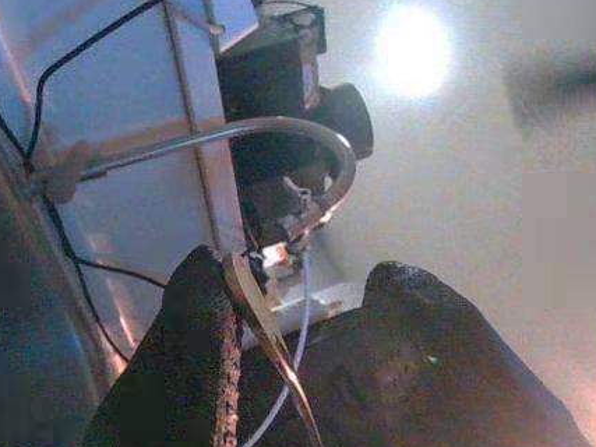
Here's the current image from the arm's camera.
Q: Going by depth from the camera, is the point at x=219, y=171 the nearer one relative to the point at x=110, y=11? Reply YES or NO.
A: NO
Q: i need the depth for the point at x=14, y=70
[metres] Roughly is fine.
A: 0.54 meters
Q: Please report the distance between the lens and the point at x=447, y=345. [metres] Roughly is fine.
A: 0.08 meters
Q: So how far away from us is the point at x=116, y=356 in this picture (metres)? Roughly is fine.
A: 0.78 meters
